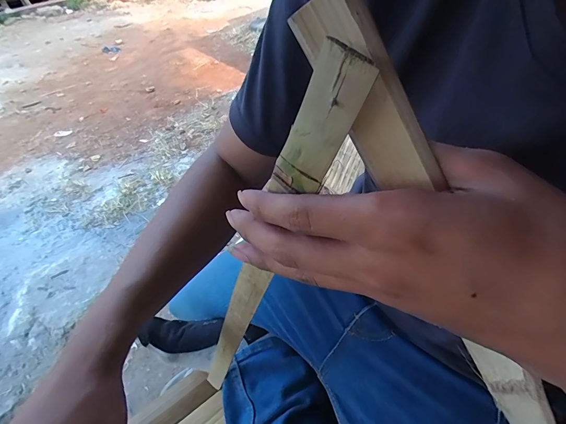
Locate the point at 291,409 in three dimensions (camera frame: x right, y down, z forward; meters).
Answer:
(0.010, 0.237, 0.381)

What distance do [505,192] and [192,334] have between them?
440mm

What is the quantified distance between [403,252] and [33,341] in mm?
1483

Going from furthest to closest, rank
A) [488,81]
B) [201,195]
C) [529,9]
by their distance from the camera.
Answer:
[201,195], [488,81], [529,9]

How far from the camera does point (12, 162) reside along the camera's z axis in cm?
199.7

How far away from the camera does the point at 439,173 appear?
0.468 ft

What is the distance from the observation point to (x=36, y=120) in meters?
2.297

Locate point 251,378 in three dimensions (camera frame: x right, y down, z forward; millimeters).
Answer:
(-41, 219, 416)

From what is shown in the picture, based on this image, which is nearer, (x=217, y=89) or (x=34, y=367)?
(x=34, y=367)

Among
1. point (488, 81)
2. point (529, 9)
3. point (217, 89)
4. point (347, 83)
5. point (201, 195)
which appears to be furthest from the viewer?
point (217, 89)

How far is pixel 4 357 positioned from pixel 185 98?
6.604 ft

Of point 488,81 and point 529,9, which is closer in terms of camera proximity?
point 529,9

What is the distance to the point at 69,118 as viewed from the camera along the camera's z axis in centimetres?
238.9

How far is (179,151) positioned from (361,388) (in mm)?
1937

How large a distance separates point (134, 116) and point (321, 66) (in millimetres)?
2575

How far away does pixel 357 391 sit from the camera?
341 mm

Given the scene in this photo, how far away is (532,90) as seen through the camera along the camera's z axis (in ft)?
0.490

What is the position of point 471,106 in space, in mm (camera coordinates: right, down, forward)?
(107, -60, 180)

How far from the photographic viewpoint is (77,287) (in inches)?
50.84

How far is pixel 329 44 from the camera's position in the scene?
0.111 metres

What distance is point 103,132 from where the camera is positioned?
2201 millimetres

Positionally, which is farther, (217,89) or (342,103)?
(217,89)
